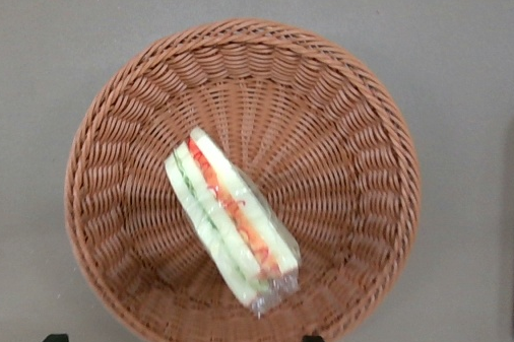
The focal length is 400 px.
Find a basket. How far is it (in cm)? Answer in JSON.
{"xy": [124, 271], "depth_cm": 36.4}
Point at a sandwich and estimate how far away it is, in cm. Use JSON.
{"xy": [231, 215], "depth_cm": 28.4}
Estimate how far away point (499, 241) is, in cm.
38.3
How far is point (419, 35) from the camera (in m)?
0.34
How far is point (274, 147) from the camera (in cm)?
34.9
